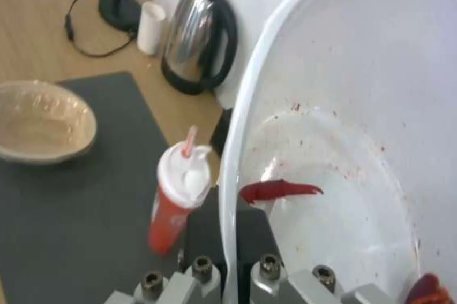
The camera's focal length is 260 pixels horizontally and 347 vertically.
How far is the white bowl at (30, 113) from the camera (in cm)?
48.5
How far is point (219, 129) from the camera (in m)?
0.706
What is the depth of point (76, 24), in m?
0.756
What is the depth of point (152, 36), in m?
0.774
